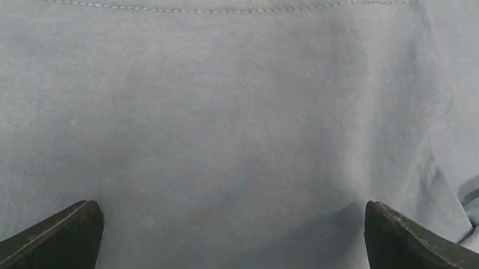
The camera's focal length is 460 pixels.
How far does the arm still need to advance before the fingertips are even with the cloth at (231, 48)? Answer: 5.2cm.
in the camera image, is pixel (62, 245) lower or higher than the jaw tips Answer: Lower.
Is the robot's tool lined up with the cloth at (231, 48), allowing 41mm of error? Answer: Yes.
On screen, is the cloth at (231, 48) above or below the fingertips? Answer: Above.
